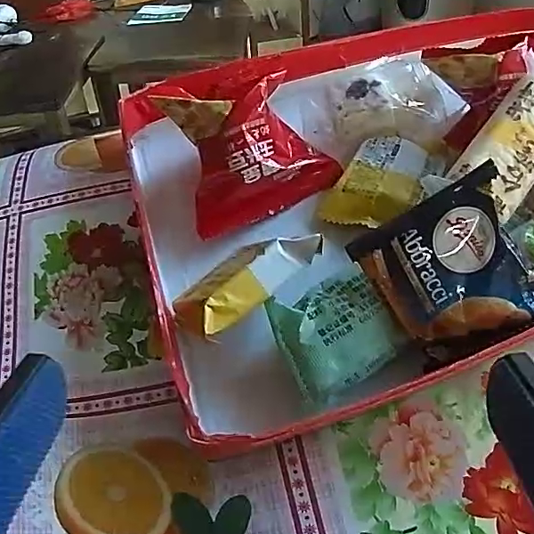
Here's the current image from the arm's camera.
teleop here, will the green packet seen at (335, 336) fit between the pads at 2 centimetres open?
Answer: No.
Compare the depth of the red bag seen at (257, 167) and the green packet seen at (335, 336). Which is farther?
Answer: The red bag.
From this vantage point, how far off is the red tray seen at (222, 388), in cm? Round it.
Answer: Approx. 20 centimetres.
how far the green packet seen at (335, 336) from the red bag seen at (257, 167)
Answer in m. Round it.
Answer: Approx. 0.09 metres.
